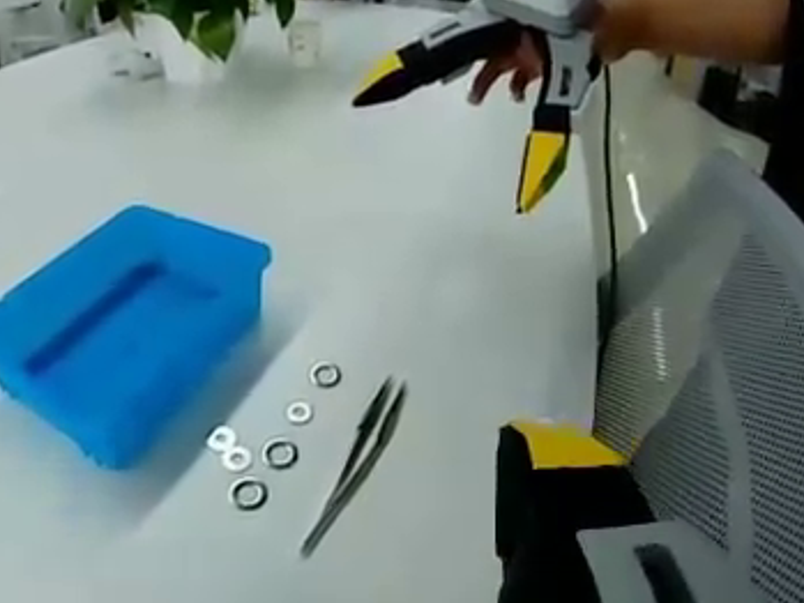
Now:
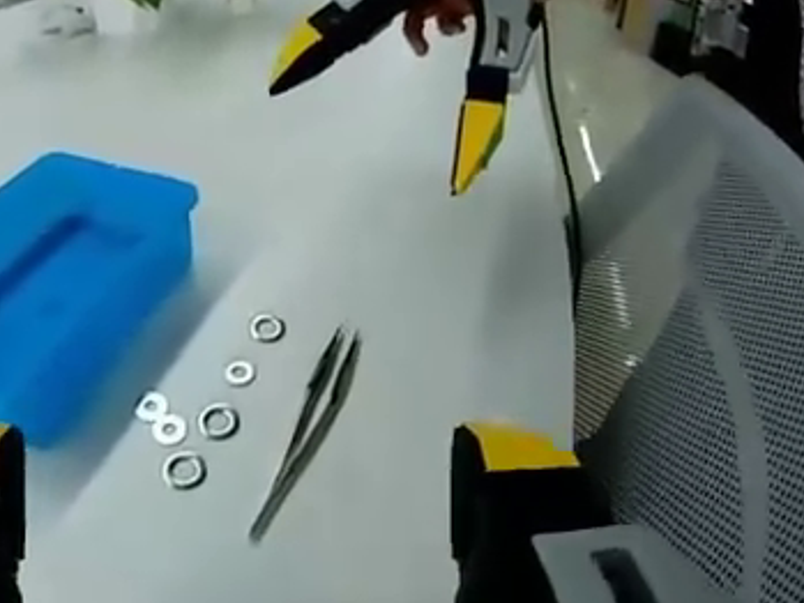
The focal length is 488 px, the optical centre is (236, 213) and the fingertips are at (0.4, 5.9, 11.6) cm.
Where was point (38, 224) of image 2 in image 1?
[119, 269]
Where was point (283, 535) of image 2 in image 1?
[331, 554]
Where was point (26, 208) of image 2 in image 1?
[109, 254]
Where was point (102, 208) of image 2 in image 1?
[178, 259]
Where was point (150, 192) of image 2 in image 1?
[226, 249]
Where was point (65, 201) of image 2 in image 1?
[144, 250]
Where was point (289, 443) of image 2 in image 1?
[339, 475]
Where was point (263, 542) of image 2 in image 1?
[313, 557]
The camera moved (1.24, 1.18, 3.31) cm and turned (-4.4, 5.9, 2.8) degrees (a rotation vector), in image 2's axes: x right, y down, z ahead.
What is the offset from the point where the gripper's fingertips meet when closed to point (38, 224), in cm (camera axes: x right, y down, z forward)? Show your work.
In image 1: (119, 269)
Lens distortion: too large to triangulate
Estimated depth ~ 31.0 cm
Right of the camera ~ -13.4 cm
Down from the camera ~ 0.8 cm
Offset = (right, down, depth) - fingertips = (-13.4, 0.8, 31.0) - (0.4, 5.9, 11.6) = (-13.8, -5.1, 19.4) cm
Would the fingertips close on that exact spot? no
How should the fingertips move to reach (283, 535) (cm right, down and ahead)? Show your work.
In image 1: (331, 554)
Lens distortion: too large to triangulate
Estimated depth ~ 16.4 cm
Right of the camera ~ 1.9 cm
Down from the camera ~ 12.9 cm
Offset = (right, down, depth) - fingertips = (1.9, 12.9, 16.4) - (0.4, 5.9, 11.6) = (1.5, 7.0, 4.8) cm
Would the fingertips close on that exact spot? no
